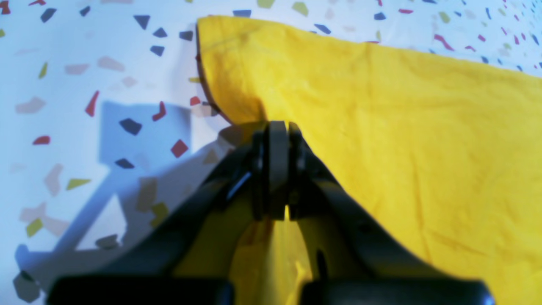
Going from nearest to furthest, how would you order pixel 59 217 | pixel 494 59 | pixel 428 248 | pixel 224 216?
1. pixel 224 216
2. pixel 59 217
3. pixel 428 248
4. pixel 494 59

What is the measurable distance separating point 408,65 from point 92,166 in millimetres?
212

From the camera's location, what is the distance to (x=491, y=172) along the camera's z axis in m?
0.164

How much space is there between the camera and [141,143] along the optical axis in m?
0.120

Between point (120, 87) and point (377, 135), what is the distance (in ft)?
0.505

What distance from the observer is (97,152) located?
115 millimetres

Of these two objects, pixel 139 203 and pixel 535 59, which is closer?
pixel 139 203

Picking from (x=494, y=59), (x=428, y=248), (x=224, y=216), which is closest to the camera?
(x=224, y=216)

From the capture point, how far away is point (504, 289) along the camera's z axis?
0.478 ft

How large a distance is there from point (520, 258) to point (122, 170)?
254mm

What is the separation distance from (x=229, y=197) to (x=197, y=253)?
0.073 ft

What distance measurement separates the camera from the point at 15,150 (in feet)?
0.348

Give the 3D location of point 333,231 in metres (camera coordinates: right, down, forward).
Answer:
(0.017, 0.023, 0.068)

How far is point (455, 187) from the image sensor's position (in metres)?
0.155

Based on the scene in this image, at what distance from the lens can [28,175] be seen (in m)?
0.105

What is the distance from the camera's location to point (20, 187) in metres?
0.103

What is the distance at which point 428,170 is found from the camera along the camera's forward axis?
0.505ft

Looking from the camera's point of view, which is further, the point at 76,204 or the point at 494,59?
the point at 494,59

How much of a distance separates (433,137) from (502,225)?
75mm

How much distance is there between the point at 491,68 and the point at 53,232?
314mm

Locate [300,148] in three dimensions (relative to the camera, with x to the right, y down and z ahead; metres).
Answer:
(0.011, -0.003, 0.097)

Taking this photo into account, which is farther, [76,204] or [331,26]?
[331,26]

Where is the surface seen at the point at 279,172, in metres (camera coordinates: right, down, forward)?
(0.002, 0.007, 0.094)
